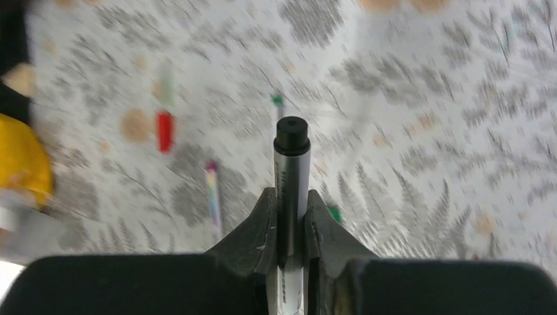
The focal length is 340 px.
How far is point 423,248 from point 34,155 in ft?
1.457

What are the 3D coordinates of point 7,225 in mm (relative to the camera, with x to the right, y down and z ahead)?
(-147, 37, 190)

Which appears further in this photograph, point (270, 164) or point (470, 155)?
point (270, 164)

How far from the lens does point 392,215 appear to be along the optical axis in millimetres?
294

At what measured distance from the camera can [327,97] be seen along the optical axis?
302mm

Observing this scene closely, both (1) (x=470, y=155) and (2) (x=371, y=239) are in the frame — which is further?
(2) (x=371, y=239)

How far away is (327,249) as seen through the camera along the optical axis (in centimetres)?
8.0

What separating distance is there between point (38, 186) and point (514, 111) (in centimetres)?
50.9

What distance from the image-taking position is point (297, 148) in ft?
0.339

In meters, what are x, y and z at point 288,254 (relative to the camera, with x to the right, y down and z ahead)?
(0.004, 0.037, 0.129)

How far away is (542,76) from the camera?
0.795 feet

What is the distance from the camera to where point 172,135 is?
0.366 m

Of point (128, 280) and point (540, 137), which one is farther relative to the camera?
point (540, 137)

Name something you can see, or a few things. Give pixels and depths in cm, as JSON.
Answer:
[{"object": "pale pen", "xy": [291, 162], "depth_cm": 10.4}]

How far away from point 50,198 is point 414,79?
451 millimetres

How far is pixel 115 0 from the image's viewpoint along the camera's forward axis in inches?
14.70

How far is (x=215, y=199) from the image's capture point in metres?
0.353

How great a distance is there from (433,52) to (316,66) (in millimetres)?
98
